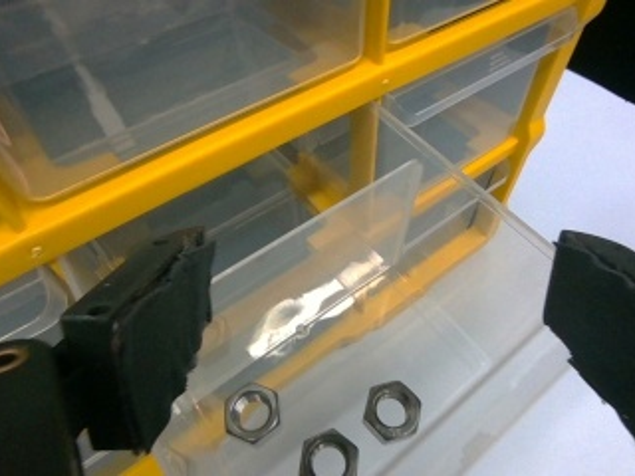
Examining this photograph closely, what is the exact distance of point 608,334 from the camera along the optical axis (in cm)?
7.6

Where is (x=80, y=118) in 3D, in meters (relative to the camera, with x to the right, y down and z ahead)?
(-0.060, -0.030, 0.111)

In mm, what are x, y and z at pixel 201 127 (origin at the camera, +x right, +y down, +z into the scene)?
(-35, -33, 131)

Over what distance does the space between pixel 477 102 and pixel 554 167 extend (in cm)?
24.5

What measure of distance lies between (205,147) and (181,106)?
0.54 inches

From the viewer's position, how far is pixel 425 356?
1.002ft

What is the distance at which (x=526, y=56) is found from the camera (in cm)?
19.1

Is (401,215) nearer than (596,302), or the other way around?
(596,302)

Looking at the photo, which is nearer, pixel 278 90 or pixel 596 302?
pixel 596 302

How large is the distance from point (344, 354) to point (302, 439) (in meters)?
0.063

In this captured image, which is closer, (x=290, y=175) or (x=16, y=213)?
(x=16, y=213)

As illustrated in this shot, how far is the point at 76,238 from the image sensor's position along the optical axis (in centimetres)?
12.2

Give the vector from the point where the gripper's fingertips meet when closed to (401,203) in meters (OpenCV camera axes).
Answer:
(0.019, -0.022, 0.060)

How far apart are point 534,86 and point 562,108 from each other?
27.1 cm

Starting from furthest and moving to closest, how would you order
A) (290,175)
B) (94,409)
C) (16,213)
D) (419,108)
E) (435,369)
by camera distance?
(435,369) > (290,175) > (419,108) > (16,213) > (94,409)

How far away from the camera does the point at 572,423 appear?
0.274 meters

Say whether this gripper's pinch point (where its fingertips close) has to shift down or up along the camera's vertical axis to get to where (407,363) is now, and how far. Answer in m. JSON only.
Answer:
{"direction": "down", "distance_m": 0.082}

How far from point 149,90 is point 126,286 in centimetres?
6.4

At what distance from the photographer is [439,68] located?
168 millimetres

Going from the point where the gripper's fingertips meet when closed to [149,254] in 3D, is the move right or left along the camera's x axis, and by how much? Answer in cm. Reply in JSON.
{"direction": "left", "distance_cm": 4.9}

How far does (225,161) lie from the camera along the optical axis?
0.449ft

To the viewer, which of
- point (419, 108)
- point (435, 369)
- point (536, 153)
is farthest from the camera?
point (536, 153)

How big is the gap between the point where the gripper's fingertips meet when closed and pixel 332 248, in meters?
0.052

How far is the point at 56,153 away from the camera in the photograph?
0.112 m

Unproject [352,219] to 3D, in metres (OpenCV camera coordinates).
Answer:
(0.013, -0.007, 0.157)

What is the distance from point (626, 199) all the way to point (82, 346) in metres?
0.448

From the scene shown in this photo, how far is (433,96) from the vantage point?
0.570 feet
